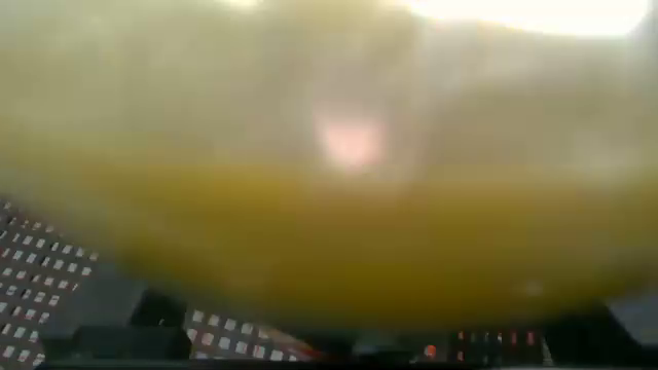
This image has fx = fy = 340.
- What's the z-distance of the spot at <29, 316> from the camera, in millimetres?
- 231 mm
- How far does the camera sit from the spot at <46, 284>, in millimetres?
- 238 mm
- please estimate depth for the spot at <38, 296>
(Unit: millimetres)
- 234 mm
- What's the distance between the spot at <29, 316> and the spot at <46, 284>, in millimetres?
- 22 mm
